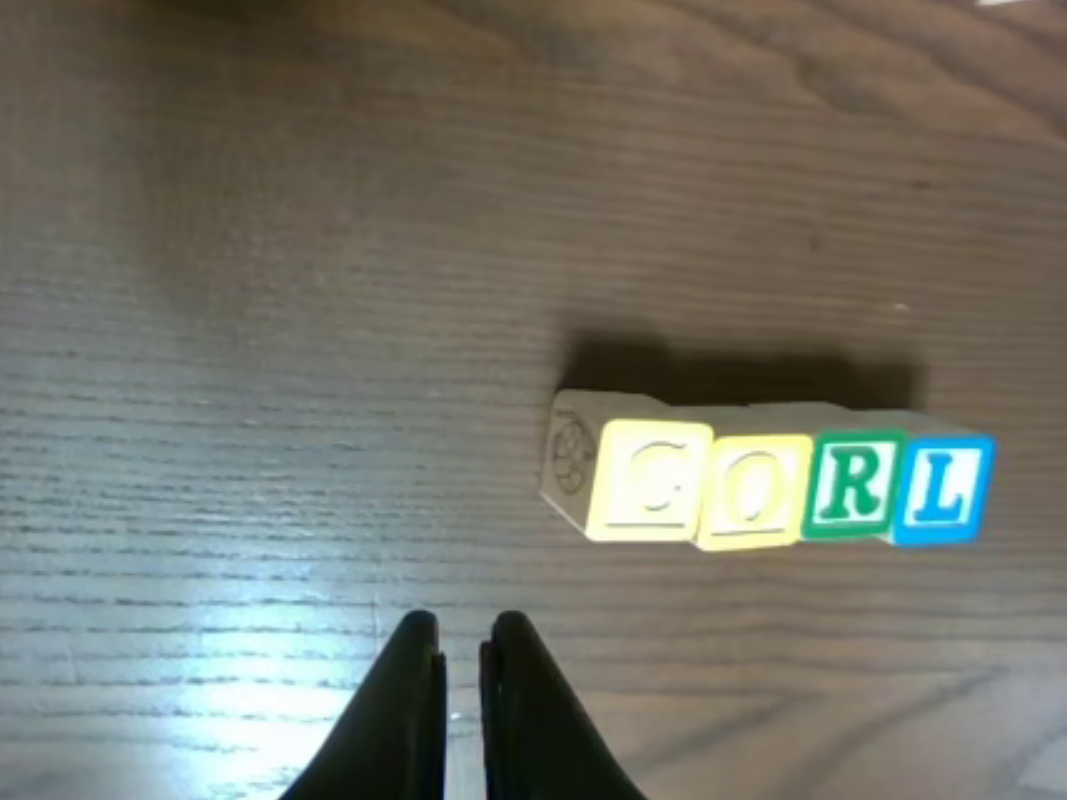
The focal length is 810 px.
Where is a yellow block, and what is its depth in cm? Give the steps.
Location: (759, 464)
Edges: (745, 549), (763, 438)
Size in pixels = sqrt((763 - 745)**2 + (549 - 438)**2) = 112 px
Actual size ~ 2.9 cm
Depth = focal length * actual size / size in pixels = 810 * 2.9 / 112 = 21.0 cm
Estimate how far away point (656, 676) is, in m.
0.244
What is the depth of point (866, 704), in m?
0.272
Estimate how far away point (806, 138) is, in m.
0.220
